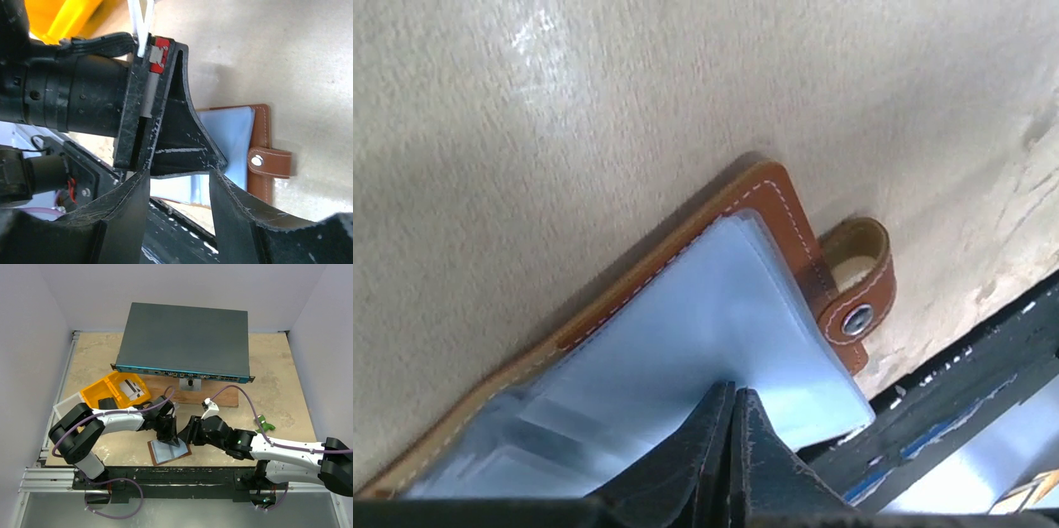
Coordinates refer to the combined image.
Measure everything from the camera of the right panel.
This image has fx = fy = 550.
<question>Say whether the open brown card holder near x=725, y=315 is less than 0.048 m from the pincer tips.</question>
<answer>yes</answer>
